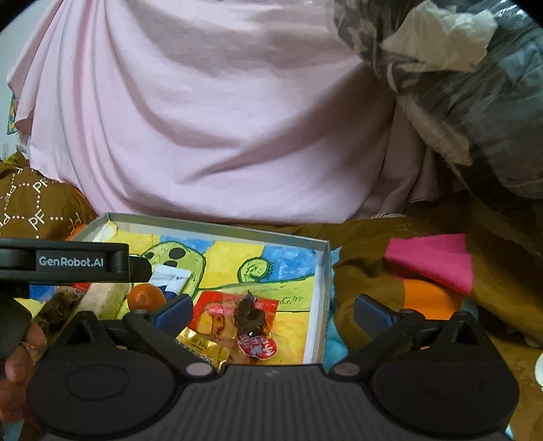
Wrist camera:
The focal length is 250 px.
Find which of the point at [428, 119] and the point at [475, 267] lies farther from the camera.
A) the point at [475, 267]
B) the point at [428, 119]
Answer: B
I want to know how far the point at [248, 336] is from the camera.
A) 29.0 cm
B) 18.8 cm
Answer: B
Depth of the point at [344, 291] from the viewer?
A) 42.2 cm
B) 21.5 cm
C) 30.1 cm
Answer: B
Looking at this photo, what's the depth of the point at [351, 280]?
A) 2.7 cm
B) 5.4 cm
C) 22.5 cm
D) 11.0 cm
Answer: C
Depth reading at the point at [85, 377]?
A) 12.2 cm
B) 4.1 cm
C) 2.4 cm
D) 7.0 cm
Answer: B
